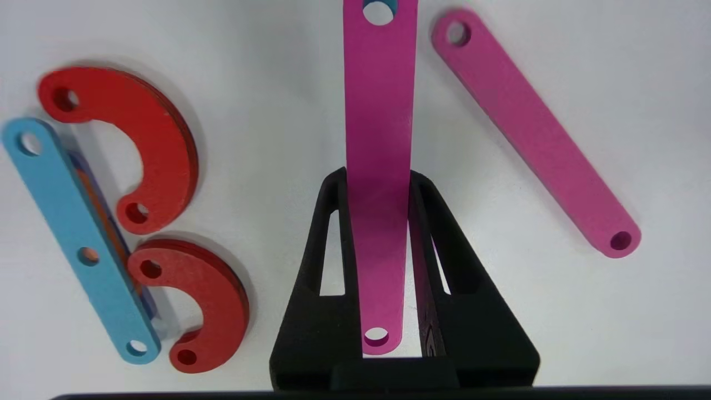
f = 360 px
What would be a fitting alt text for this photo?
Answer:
A black gripper holds a flat strip above a white surface scattered with colourful flat pieces with holes.
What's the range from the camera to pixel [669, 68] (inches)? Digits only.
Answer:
5.4
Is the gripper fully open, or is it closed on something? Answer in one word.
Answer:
Closed
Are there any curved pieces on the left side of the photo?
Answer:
Yes, there are.
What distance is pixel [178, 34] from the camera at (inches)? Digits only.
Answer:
5.4
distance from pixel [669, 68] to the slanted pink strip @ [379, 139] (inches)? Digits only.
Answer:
4.8
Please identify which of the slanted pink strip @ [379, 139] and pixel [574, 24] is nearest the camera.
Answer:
slanted pink strip @ [379, 139]
